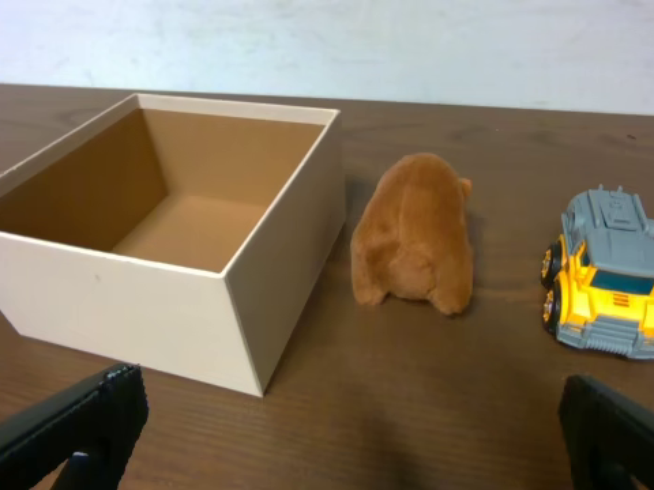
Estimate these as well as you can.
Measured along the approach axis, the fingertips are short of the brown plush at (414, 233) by 182 mm.
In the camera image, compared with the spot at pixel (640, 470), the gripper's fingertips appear higher.
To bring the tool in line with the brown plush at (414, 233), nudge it right.
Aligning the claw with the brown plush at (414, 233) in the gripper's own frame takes 40 mm to the right and 38 mm down.
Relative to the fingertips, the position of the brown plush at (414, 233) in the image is higher.
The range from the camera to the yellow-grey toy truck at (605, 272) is 244 mm.
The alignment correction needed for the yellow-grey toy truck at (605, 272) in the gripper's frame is 142 mm to the right and 45 mm down.
